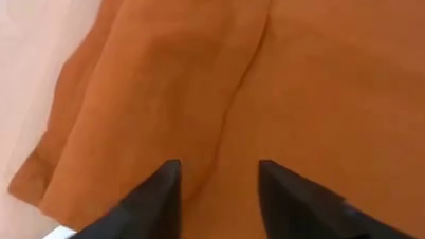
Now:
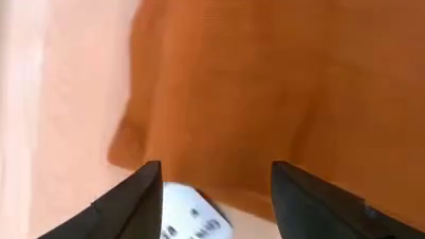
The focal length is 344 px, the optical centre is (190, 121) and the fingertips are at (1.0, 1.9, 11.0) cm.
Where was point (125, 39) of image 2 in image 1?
[54, 76]
